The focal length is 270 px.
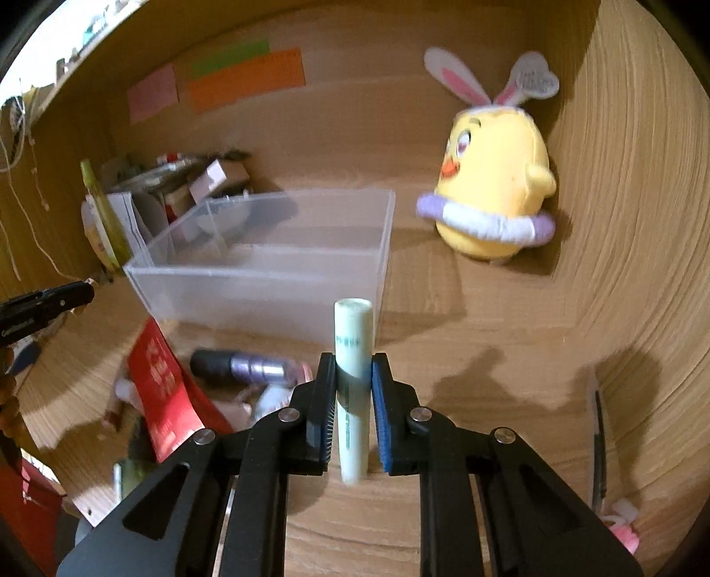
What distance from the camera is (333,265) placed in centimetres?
31.5

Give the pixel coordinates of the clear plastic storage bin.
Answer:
[266, 261]

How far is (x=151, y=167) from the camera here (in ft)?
1.356

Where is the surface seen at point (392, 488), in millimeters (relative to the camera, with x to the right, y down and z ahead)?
(25, 116, 132)

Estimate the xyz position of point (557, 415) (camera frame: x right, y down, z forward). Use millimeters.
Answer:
(155, 91, 146)

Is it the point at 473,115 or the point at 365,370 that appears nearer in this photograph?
the point at 365,370

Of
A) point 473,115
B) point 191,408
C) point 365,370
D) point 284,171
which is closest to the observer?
point 365,370

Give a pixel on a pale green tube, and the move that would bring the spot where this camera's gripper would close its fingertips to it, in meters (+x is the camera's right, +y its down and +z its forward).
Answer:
(353, 377), offset (0.000, -0.004, -0.025)

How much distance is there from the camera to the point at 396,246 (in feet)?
1.115

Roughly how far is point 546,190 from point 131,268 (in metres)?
0.389

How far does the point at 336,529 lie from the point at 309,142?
447mm

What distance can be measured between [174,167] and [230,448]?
0.406m

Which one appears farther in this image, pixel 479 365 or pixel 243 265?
pixel 243 265

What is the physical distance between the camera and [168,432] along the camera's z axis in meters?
0.127

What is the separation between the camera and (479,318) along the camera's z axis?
0.762ft

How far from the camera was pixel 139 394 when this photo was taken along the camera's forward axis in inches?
6.28

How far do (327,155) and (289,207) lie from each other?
0.421 ft

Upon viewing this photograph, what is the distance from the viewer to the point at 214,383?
0.199 metres

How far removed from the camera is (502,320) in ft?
0.743
